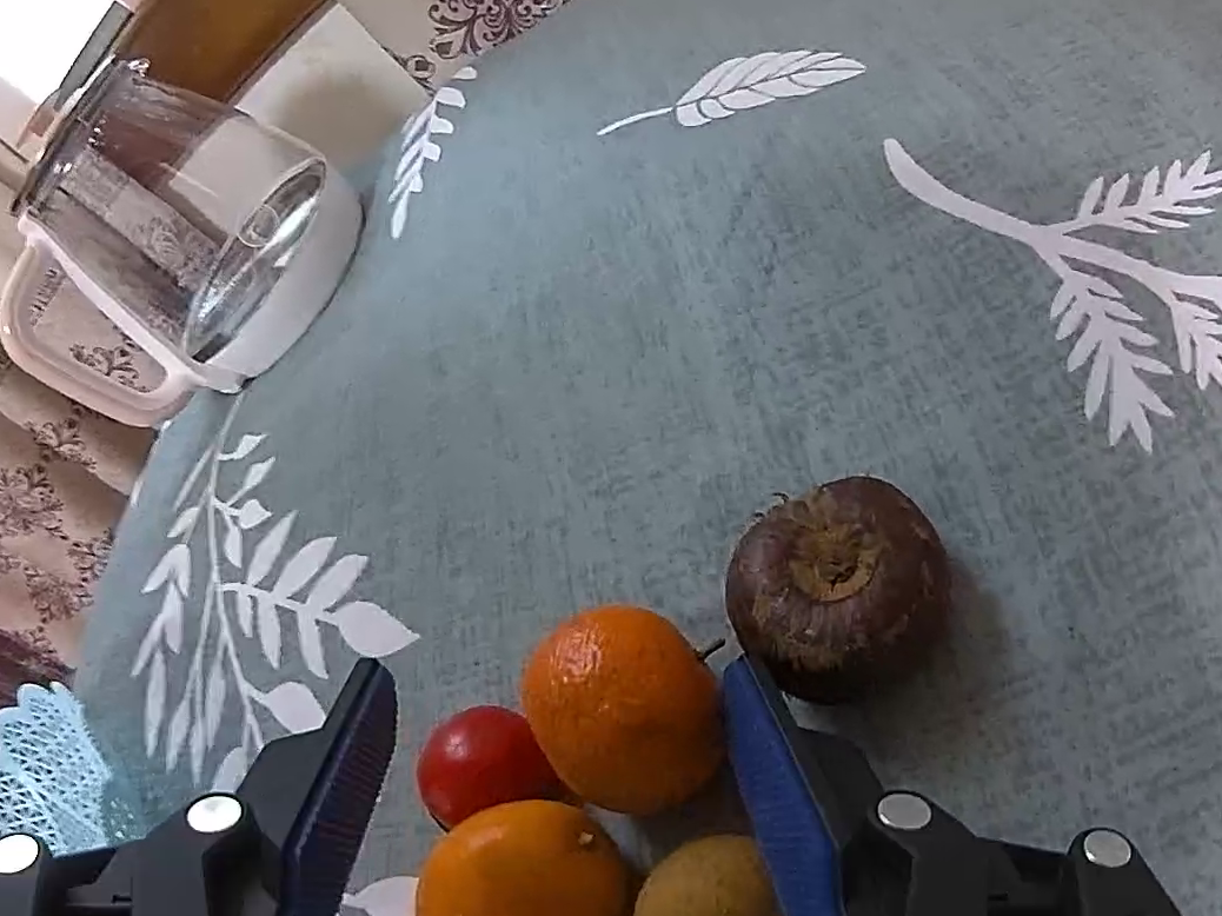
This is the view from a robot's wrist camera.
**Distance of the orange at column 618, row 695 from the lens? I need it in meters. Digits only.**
0.12

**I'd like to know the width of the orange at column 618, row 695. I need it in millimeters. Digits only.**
32

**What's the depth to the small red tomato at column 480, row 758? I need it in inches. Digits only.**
6

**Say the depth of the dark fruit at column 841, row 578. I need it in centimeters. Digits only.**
11

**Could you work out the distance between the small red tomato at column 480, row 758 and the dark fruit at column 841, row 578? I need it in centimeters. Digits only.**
8

